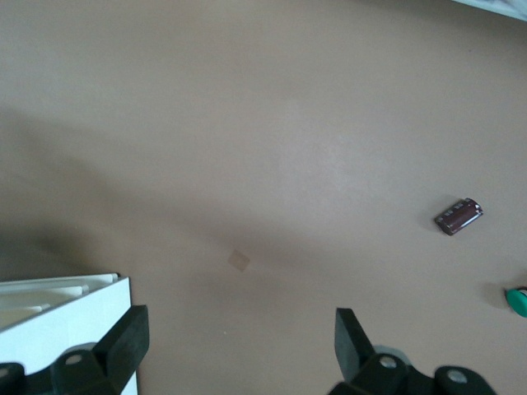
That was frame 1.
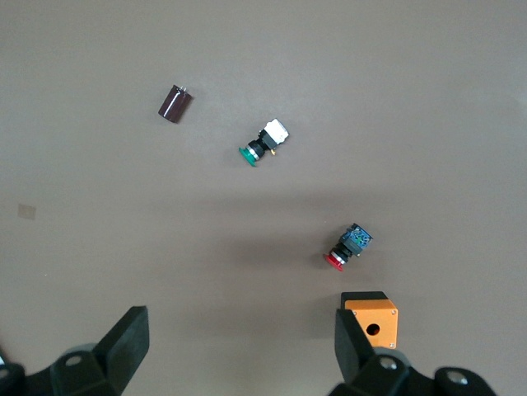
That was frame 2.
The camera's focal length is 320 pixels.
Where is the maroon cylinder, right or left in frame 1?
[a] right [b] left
[a]
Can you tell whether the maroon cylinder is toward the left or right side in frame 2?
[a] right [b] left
[b]
